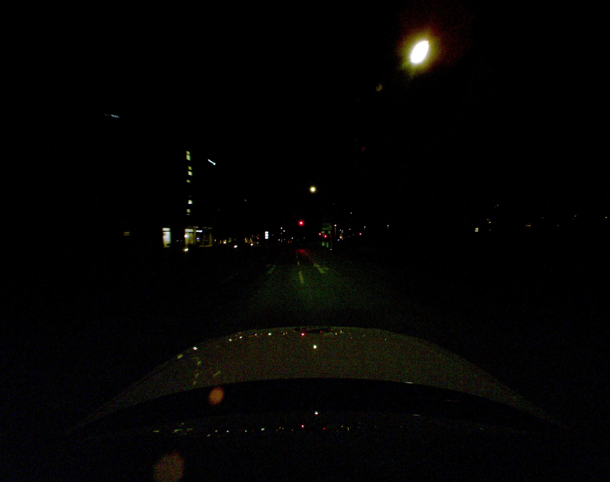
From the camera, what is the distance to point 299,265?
1335 cm

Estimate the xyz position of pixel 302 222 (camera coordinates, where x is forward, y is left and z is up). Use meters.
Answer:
(57.97, 1.68, 4.27)

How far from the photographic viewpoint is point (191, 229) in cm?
4665

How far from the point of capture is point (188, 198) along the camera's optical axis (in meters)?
17.0

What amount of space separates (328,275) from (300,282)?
1904 millimetres

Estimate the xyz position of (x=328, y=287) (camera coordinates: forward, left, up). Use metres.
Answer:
(7.21, -0.61, -1.50)

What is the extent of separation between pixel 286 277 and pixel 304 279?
0.97m

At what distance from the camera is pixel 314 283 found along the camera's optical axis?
8041 millimetres

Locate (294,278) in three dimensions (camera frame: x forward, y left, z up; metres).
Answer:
(9.04, 0.57, -1.52)

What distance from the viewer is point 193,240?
4644 centimetres

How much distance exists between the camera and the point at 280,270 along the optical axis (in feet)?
38.0

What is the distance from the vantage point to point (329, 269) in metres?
11.8

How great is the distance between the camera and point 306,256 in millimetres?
20607

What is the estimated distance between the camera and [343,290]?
22.5 feet

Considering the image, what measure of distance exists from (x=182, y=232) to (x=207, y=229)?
30.0 feet
